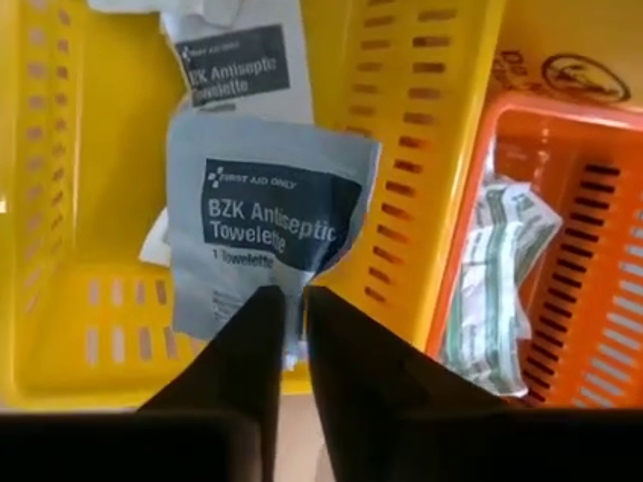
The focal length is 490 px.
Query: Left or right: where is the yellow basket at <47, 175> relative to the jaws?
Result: left
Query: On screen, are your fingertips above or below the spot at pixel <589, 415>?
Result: In the picture, the fingertips are above the spot at pixel <589, 415>.
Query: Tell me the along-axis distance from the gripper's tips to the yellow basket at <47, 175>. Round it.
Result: Around 0.03 meters to go.
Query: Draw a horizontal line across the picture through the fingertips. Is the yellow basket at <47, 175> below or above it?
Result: In the picture, the yellow basket at <47, 175> is above the fingertips.
